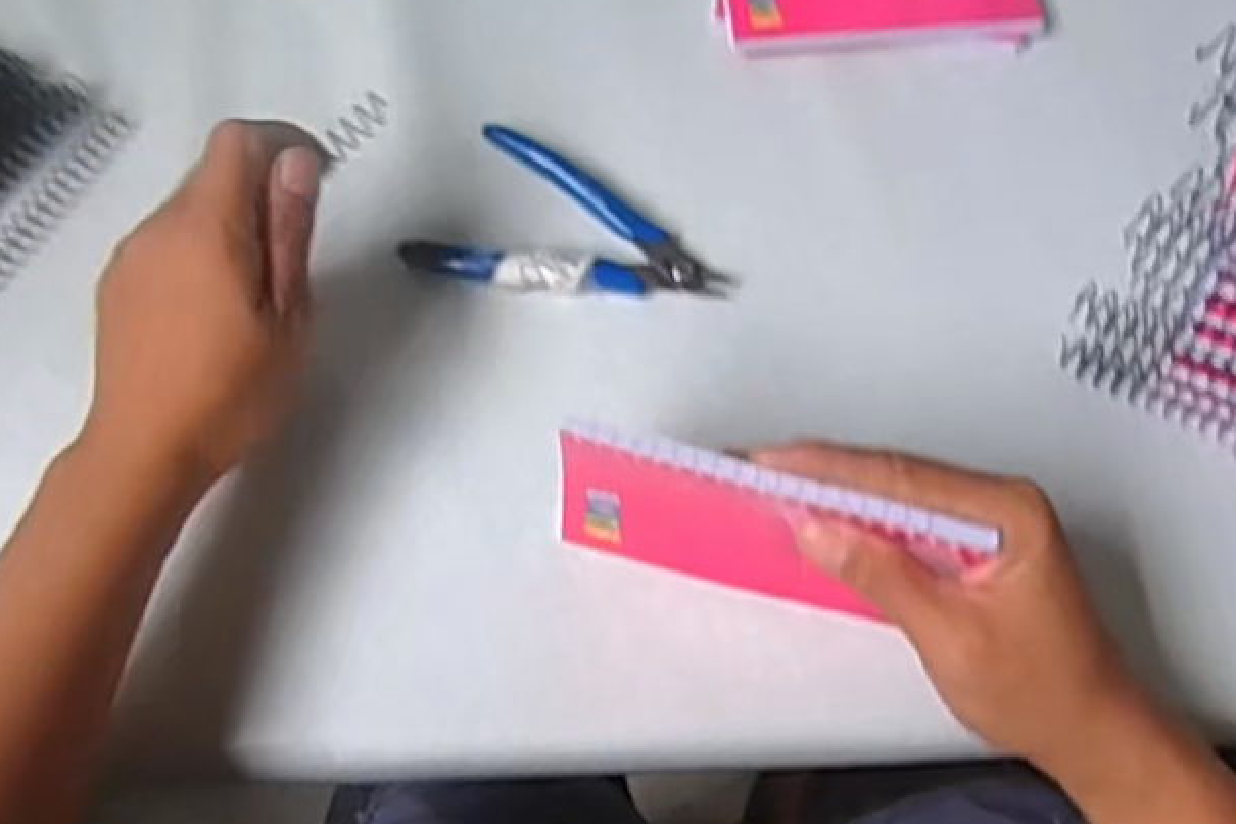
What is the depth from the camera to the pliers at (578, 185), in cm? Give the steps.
Edge pixels: (422, 240), (708, 296)
True size across the view ≈ 11.5 cm
Size in pixels = √((708 - 422)² + (296 - 240)²) = 291 px
Focal length ≈ 1200 px
Distance = focal length × true size / size in pixels = 1200 × 11.5 / 291 = 47.4 cm
